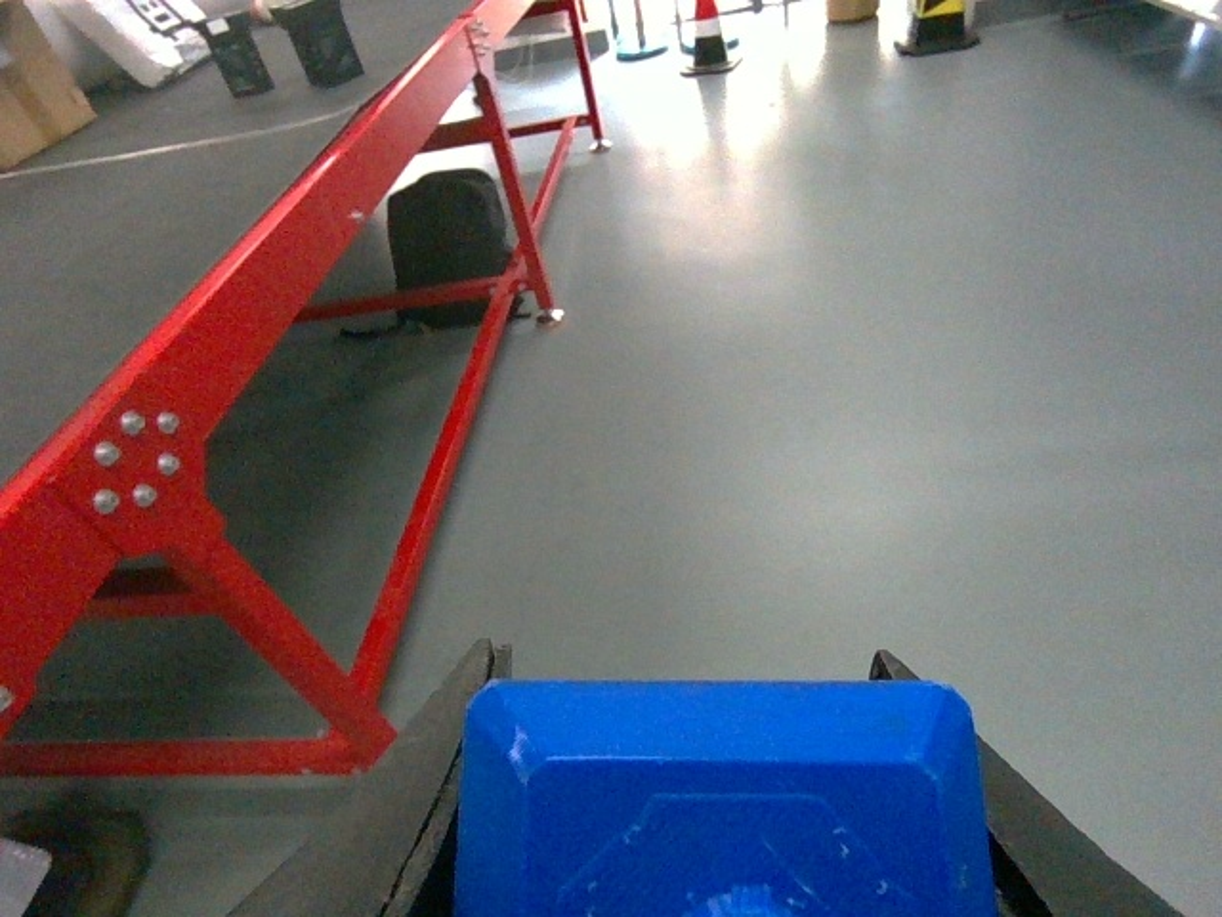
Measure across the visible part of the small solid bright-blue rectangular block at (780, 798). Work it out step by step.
Actual size ≈ 4.4 cm
Opposite edges: (459, 798), (982, 798)
Size in the image = 982 - 459 = 523 px
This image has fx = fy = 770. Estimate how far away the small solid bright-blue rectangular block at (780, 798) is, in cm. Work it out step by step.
Distance = focal length × actual size / size in the image = 770 × 4.4 / 523 = 6.5 cm
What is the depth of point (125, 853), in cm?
118.8
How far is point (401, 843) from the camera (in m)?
0.061
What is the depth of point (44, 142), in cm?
143.1
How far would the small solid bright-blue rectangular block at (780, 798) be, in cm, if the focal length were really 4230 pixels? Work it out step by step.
Distance = focal length × actual size / size in the image = 4230 × 4.4 / 523 = 35.6 cm
